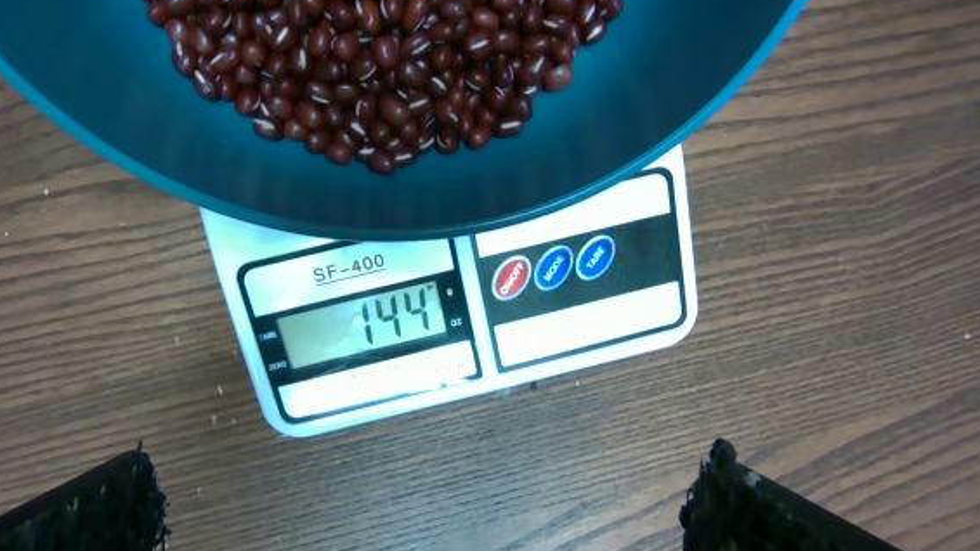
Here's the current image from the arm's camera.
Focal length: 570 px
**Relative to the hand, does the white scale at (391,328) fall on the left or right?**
Left

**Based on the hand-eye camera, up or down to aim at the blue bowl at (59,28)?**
Up

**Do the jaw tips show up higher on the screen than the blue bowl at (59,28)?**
No

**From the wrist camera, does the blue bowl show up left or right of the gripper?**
Left

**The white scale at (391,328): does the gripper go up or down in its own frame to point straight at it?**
Down

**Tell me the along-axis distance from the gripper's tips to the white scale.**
3.5 inches

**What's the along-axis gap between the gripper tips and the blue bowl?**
1.9 inches

